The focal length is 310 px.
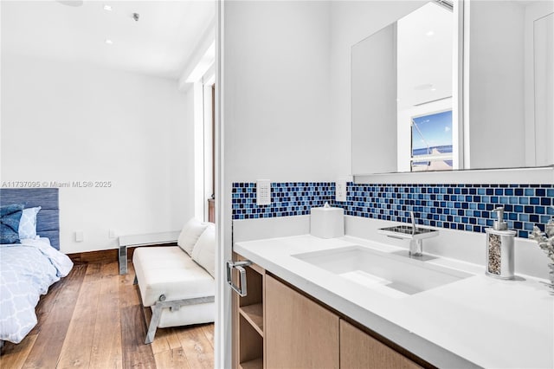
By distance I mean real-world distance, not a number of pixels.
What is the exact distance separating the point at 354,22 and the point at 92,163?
145 inches

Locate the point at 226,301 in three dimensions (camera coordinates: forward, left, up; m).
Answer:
(1.32, 0.22, -0.51)

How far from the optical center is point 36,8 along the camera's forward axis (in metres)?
2.50

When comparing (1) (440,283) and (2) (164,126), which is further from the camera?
(2) (164,126)

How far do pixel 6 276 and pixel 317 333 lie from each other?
7.69 feet

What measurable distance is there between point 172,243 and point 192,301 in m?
1.89

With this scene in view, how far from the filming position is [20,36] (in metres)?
3.03

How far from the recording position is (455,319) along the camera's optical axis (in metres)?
0.56

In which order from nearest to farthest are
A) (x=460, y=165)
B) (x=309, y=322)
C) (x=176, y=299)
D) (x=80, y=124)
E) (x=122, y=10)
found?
(x=309, y=322)
(x=460, y=165)
(x=176, y=299)
(x=122, y=10)
(x=80, y=124)

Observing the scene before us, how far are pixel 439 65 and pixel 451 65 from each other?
0.05 meters

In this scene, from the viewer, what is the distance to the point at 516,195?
2.83 ft

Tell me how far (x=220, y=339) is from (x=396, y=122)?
1193mm

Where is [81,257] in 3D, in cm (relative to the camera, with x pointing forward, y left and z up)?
(385, 245, -92)

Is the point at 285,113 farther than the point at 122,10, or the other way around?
the point at 122,10

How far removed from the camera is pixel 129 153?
4078mm

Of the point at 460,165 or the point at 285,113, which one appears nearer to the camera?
the point at 460,165

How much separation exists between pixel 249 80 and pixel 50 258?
2.88 meters

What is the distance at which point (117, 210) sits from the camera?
401cm

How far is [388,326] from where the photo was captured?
0.56 m

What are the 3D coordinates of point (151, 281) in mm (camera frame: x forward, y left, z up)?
(2062, 841, -655)

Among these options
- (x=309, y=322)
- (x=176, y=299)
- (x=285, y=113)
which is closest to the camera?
(x=309, y=322)

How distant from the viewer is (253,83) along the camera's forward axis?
53.2 inches

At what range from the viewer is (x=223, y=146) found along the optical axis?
1.29m
